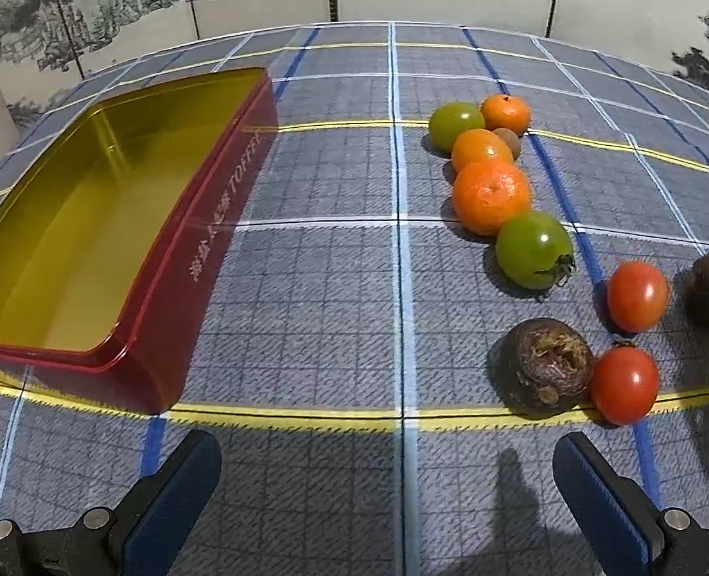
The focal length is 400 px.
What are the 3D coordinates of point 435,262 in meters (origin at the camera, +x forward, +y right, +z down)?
(0.189, 0.039, -0.013)

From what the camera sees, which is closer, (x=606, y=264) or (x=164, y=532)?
(x=164, y=532)

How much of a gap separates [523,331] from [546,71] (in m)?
0.381

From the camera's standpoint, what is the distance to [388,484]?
0.128m

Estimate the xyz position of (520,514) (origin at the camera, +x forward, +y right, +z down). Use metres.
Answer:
(0.115, 0.059, 0.081)

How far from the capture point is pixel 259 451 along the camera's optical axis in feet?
0.455

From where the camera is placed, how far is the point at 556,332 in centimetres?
13.4

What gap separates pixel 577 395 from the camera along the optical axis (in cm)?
12.4

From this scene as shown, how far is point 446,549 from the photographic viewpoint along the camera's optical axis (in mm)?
111

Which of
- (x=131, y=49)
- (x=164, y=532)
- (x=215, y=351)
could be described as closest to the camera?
(x=164, y=532)

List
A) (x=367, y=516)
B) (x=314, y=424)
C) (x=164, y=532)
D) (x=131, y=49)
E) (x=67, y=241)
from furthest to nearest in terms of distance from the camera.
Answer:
(x=131, y=49) → (x=67, y=241) → (x=314, y=424) → (x=367, y=516) → (x=164, y=532)

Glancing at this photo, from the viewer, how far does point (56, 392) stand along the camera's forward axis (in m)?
0.157

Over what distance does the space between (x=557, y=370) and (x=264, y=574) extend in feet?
0.421

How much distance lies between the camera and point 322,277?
0.188m

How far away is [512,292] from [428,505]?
0.344 feet

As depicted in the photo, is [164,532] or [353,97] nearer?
[164,532]

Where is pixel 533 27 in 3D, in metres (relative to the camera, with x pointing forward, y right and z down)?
(0.701, 0.398, -0.619)

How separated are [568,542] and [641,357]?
7.6 centimetres

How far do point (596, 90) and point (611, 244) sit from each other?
277 millimetres

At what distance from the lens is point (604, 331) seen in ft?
0.521

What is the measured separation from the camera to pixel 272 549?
4.51 inches

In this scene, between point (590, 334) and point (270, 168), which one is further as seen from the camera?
point (270, 168)

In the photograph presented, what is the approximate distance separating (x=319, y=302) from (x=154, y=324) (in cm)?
7.5
